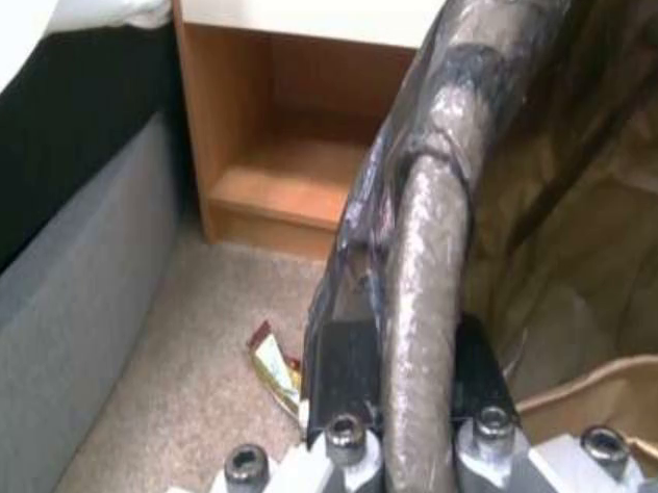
The picture puts point (x=55, y=217) at a depth of 564mm.
In camera coordinates, point (x=191, y=356) has a depth of 701mm.
The distance between the lens and point (x=200, y=1) is 673mm.
